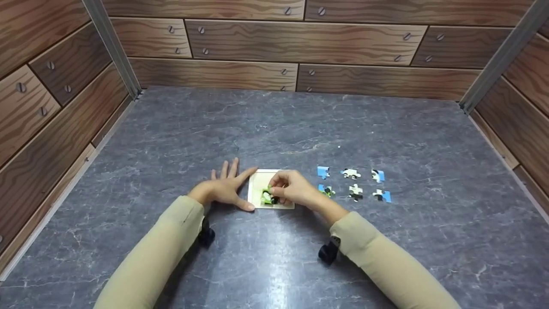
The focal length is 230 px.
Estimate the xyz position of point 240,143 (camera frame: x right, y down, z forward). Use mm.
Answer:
(-73, -17, 669)

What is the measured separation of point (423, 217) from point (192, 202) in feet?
1.630

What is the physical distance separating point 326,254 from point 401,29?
2.145 feet

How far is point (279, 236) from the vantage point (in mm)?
491

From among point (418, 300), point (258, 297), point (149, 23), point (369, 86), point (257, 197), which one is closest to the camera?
point (418, 300)

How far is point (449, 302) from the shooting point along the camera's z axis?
1.119 feet

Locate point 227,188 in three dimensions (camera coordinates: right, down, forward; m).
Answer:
(-0.082, 0.085, 0.501)

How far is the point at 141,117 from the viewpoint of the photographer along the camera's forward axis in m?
0.745

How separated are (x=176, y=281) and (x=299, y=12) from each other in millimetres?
720

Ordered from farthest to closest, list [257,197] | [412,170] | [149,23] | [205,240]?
[149,23]
[412,170]
[257,197]
[205,240]

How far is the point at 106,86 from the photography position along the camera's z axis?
75.2cm

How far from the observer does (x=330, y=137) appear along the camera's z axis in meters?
0.684

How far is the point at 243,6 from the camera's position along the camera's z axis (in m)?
0.657

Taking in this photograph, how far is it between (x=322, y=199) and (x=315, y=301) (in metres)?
0.178

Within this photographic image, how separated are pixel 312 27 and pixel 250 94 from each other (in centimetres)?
29.1

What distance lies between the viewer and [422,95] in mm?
828

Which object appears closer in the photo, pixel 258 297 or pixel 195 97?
pixel 258 297

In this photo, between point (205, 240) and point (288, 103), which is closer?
point (205, 240)

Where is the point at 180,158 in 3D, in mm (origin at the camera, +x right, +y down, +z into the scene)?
(-232, 24, 634)

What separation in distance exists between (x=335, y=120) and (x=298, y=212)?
34.9 cm

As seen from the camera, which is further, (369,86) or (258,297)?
(369,86)

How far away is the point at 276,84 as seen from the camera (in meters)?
0.827

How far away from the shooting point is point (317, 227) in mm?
504
